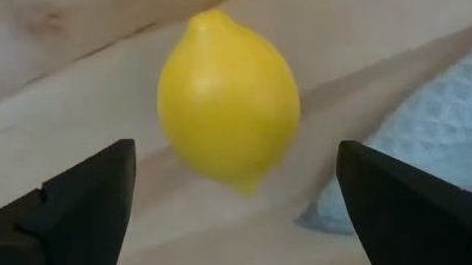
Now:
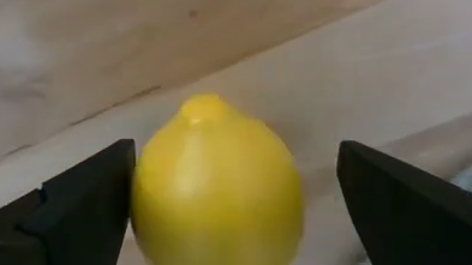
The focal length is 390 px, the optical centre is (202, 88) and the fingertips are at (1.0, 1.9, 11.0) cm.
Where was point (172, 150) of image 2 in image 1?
[187, 57]
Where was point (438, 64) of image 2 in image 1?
[386, 5]
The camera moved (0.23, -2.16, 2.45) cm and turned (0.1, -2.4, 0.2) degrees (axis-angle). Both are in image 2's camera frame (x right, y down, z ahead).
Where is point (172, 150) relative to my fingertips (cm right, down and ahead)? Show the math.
In image 1: (187, 57)
Lens distortion: small
Corrected for the turn = (187, 57) rotated by (-0.1, 2.4, -0.2) degrees = (203, 58)
Disparity in y = 58 - 150 = -92 px
Pixels from centre = 58 - 88 = -30 px
Depth = (focal length * move down - pixels from centre * move ahead) / disparity = (390 * (-2.16) - (-30) * 2.45) / (-92) = (-842.4 - (-73.5)) / (-92) = -768.9 / (-92) = 8.4 cm
Right of the camera = (x - centre x) * depth / focal length = (172 - 202) * 8.4 / 390 = -0.6 cm
Down from the camera = (y - centre y) * depth / focal length = (150 - 88) * 8.4 / 390 = 1.3 cm
From the fingertips = (right, down, depth) - fingertips = (-0.6, 1.3, 8.4) - (1.0, 1.9, 11.0) = (-1.6, -0.6, -2.6) cm
Between the fingers? maybe
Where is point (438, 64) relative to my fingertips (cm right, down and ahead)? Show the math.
In image 1: (386, 5)
Lens distortion: small
Corrected for the turn = (386, 5) rotated by (-0.1, 2.4, -0.2) degrees = (406, 3)
Disparity in y = 3 - 64 = -61 px
Pixels from centre = 3 - 88 = -85 px
Depth = (focal length * move down - pixels from centre * move ahead) / disparity = (390 * (-2.16) - (-85) * 2.45) / (-61) = (-842.4 - (-208.25)) / (-61) = -634.15 / (-61) = 10.4 cm
Right of the camera = (x - centre x) * depth / focal length = (438 - 202) * 10.4 / 390 = 6.3 cm
Down from the camera = (y - centre y) * depth / focal length = (64 - 88) * 10.4 / 390 = -0.6 cm
From the fingertips = (right, down, depth) - fingertips = (6.3, -0.6, 10.4) - (1.0, 1.9, 11.0) = (5.3, -2.5, -0.6) cm
Between the fingers? no
